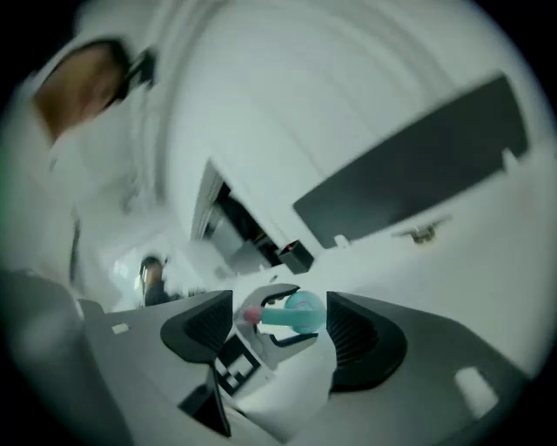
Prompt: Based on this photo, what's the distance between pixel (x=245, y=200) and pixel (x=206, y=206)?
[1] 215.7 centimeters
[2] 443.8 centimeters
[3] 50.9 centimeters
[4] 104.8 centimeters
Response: [4] 104.8 centimeters

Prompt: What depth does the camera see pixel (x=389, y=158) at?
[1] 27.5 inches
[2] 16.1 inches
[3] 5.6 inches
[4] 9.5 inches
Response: [4] 9.5 inches

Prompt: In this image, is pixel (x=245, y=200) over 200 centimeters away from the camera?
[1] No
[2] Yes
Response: [1] No

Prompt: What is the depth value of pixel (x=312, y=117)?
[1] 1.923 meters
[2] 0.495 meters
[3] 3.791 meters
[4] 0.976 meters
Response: [2] 0.495 meters

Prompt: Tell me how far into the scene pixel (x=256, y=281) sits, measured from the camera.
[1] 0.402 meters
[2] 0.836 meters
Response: [2] 0.836 meters

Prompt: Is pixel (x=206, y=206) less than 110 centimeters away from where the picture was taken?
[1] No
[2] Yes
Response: [1] No

